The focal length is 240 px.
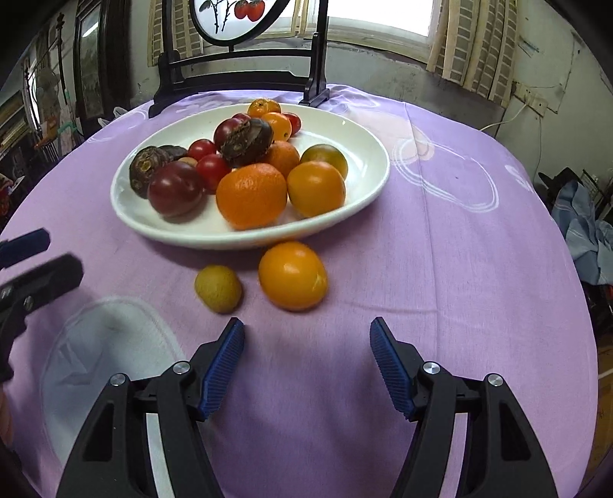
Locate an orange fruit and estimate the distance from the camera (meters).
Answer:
[292, 275], 0.116 meters

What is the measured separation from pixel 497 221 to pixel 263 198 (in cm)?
23.3

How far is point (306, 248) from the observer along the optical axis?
125 mm

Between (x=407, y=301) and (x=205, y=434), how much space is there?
13.9cm

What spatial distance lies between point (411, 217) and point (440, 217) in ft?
0.10

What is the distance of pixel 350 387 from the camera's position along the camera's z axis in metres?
0.11

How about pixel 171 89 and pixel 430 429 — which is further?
pixel 171 89

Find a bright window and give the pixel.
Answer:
(379, 17)

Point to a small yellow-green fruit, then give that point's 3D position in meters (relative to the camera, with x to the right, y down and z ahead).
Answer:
[218,287], at (-0.047, 0.014, 0.117)

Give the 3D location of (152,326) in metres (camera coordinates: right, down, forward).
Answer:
(-0.093, 0.040, 0.115)

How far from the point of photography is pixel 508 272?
152 mm

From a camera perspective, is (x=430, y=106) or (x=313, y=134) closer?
(x=313, y=134)

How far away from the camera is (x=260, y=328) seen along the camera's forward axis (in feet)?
0.41

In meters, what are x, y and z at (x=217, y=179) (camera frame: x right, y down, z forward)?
(-0.069, -0.062, 0.163)

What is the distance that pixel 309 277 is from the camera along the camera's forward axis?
11.6 centimetres

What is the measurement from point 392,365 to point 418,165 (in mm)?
232

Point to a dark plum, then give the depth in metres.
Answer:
[174, 192], 0.133 metres

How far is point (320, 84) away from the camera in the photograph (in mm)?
329

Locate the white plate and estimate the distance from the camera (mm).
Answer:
(367, 153), 207 mm

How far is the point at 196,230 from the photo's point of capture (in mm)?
151

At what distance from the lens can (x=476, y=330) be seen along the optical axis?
0.409 ft

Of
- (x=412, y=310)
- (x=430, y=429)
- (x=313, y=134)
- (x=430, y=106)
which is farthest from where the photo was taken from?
(x=430, y=106)
